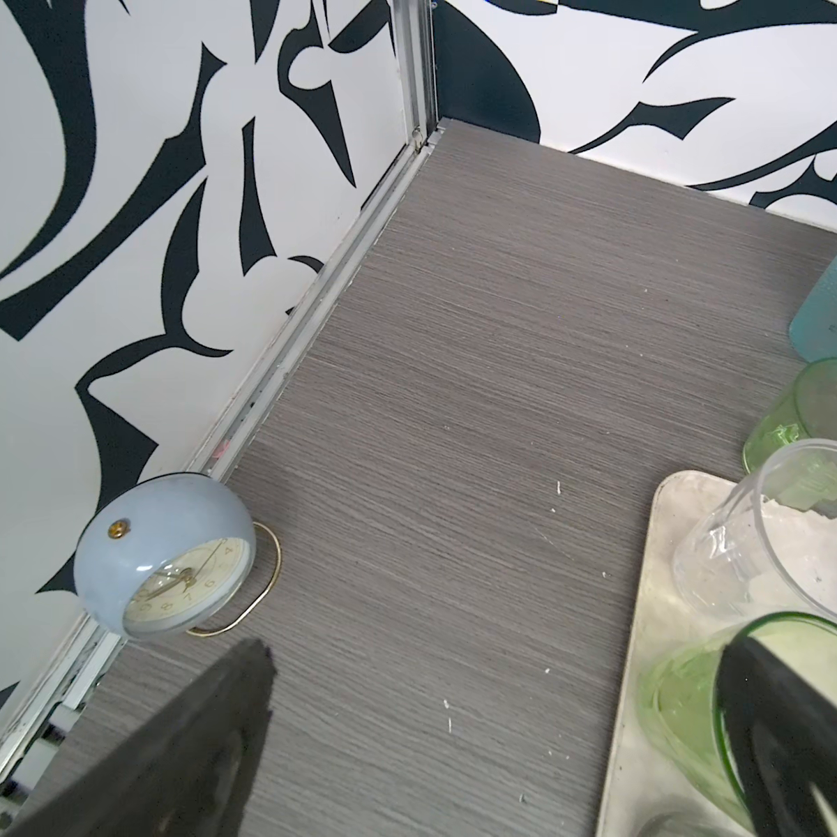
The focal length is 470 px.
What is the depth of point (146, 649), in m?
0.308
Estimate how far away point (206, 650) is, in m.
0.310
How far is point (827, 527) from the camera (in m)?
0.254
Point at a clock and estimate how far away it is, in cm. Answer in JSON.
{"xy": [165, 550], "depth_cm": 24.9}
